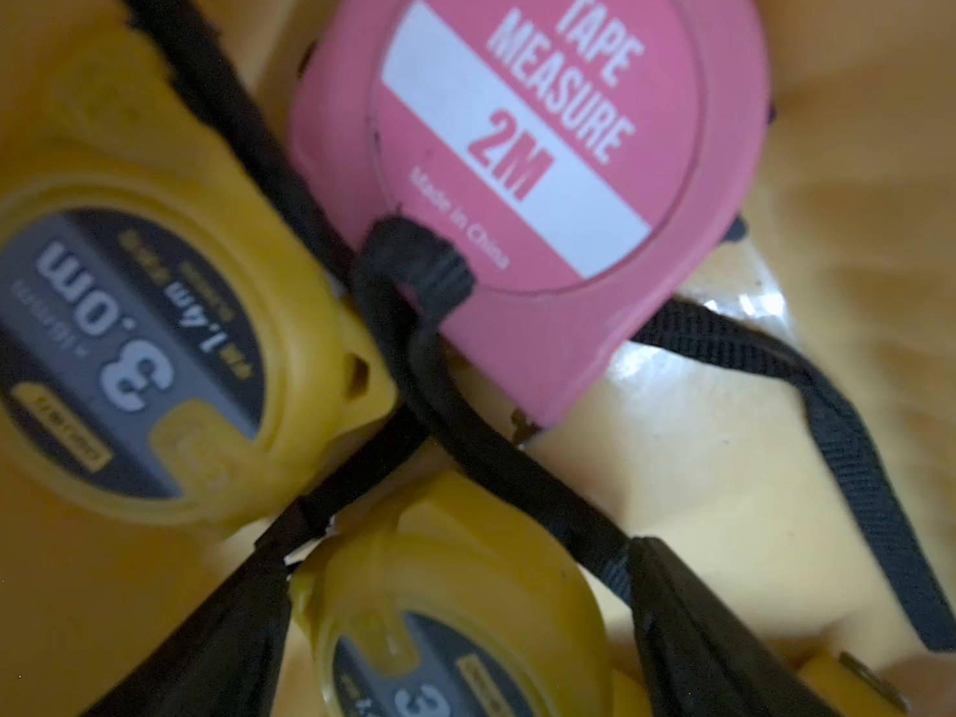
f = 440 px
How much do I need to move up or down, in my own frame, to center the gripper on the pink tape measure at pixel x=534, y=93?
A: 8.7 cm down
B: 8.7 cm up
B
Give the straight-line distance between the yellow tape measure at pixel x=171, y=367 and the tool tip.
A: 9.8 cm
B: 6.9 cm
C: 4.9 cm
B
Estimate the left/right move needed to align the gripper with the pink tape measure at pixel x=534, y=93.
1.0 cm right
